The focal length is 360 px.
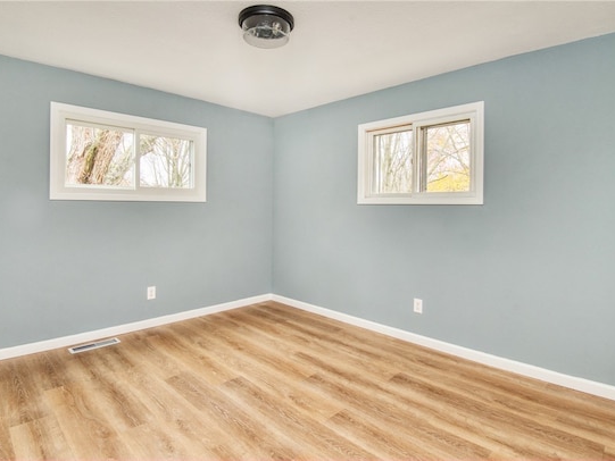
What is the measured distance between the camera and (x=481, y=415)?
7.19 feet

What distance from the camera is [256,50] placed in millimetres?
2701

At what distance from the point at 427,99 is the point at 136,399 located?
10.8 ft

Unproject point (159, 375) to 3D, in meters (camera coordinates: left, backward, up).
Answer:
(1.08, -2.59, -1.06)

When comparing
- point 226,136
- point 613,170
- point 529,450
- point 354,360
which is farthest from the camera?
point 226,136

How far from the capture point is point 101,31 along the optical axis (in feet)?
7.77

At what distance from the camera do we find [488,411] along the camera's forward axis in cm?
223

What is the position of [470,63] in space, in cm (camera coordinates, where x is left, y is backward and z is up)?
(-129, -292, 134)

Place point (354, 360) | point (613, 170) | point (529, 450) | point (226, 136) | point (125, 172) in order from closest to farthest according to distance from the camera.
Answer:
1. point (529, 450)
2. point (613, 170)
3. point (354, 360)
4. point (125, 172)
5. point (226, 136)

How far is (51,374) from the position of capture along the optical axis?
2.55m

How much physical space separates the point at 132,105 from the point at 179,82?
52cm

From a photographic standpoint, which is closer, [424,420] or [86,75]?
[424,420]

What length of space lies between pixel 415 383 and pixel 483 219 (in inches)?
54.6

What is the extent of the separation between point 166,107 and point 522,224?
3.41 meters

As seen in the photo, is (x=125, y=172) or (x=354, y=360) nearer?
(x=354, y=360)

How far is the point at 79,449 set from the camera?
1.77 m

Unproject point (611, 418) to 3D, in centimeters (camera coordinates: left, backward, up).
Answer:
(-178, -220, -111)

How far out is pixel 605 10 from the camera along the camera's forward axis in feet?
7.14

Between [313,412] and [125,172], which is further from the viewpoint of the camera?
[125,172]

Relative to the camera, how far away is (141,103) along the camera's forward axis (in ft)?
11.4

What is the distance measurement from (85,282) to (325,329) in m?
2.31

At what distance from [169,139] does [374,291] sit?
268 centimetres

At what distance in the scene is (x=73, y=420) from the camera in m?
2.00
